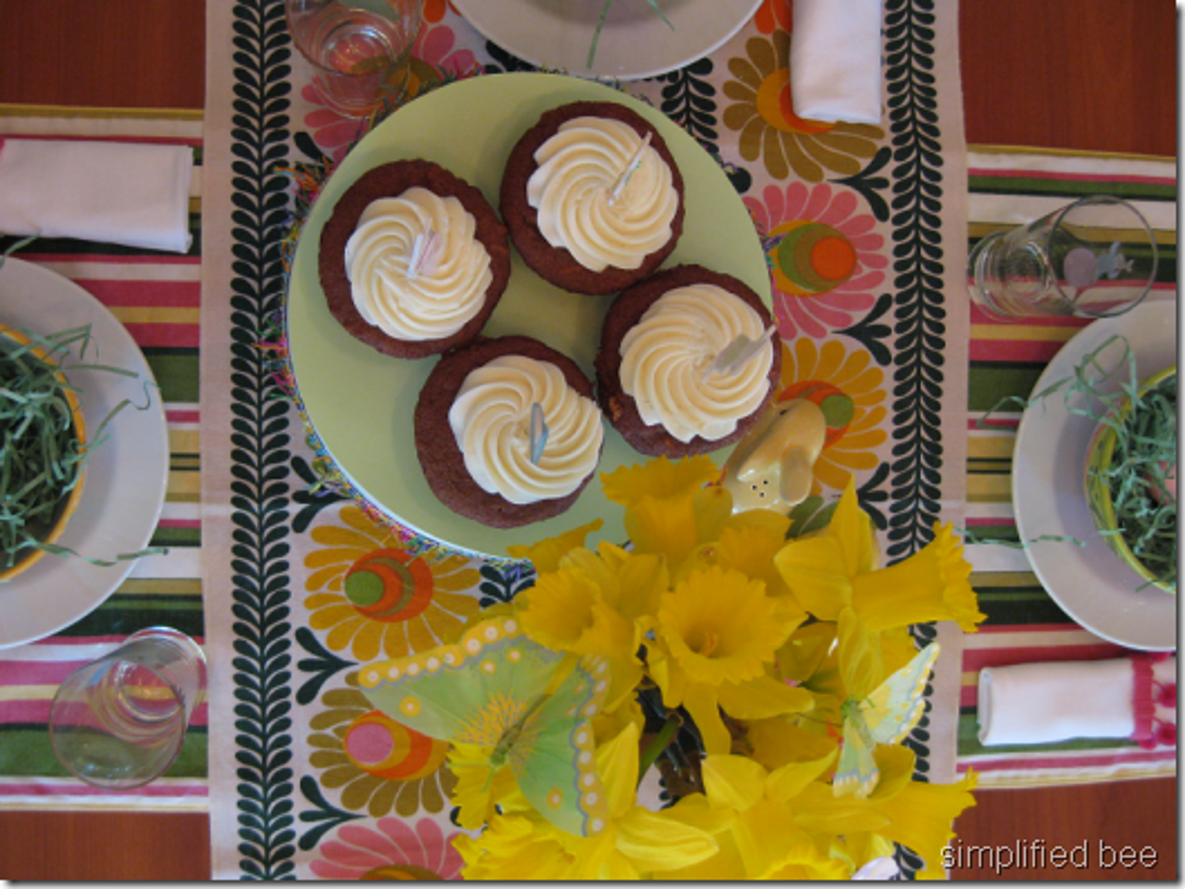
[request] How far is the rolled napkin at 1078,702 located from the yellow butterfly ornament at 507,713 (centimeters)? Tell me briefly.
[reply] Approximately 47.7 cm.
[request] between pixel 518,162 and the rolled napkin at 1078,702 which is further from camera
Tell me briefly.
[reply] The rolled napkin at 1078,702, by depth.
[request] Compute the depth of the white plate at 1067,496 in camera coordinates. (Unit: centimeters) Answer in a sentence.
[reply] The camera is 71.6 cm from the white plate at 1067,496.
[request] Could you tell me how far apart pixel 1049,634 and the striped placemat at 993,457 really are (centimeters)? Tell me briefly.
[reply] About 13.1 cm.
[request] I'm trying to figure out if the striped placemat at 993,457 or the yellow butterfly ornament at 507,713 is closer to the camera. Which? Answer in a sentence.
[reply] It's the yellow butterfly ornament.
